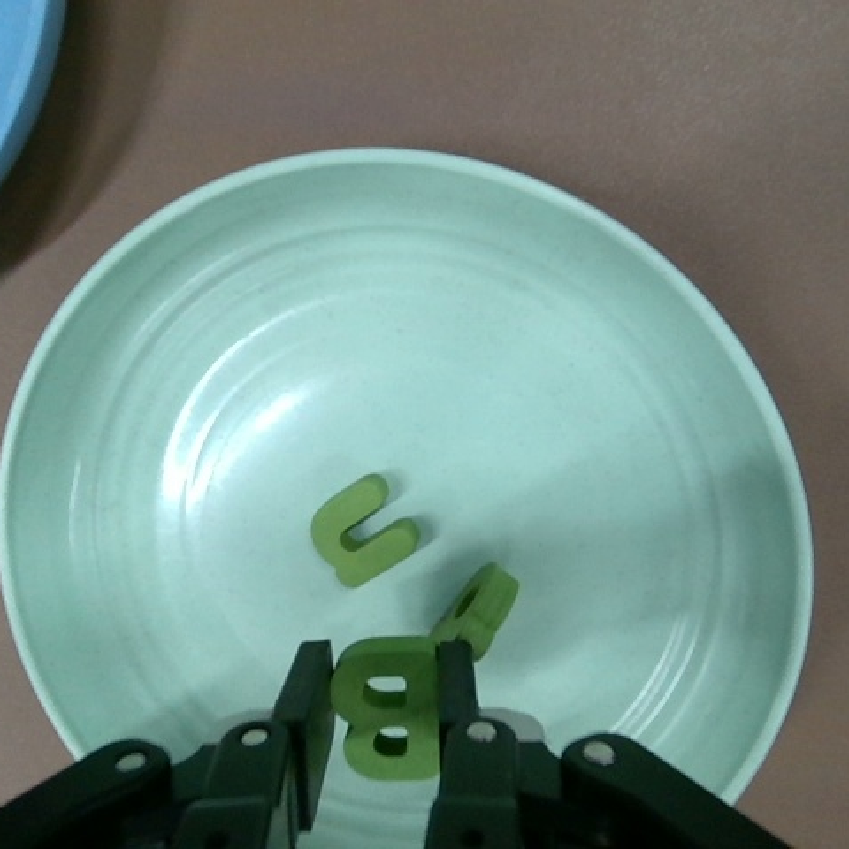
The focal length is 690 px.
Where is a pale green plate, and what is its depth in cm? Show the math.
Position in the image: (432, 322)
Edge pixels: (5, 436), (801, 490)
Size in pixels = sqrt((801 - 5)^2 + (490 - 436)^2) = 798 px
Real size: about 18.6 cm
Depth = focal length * real size / size in pixels = 690 * 18.6 / 798 = 16.1 cm
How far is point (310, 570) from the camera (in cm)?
19.0
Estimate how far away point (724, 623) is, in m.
0.17
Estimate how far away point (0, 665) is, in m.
0.22
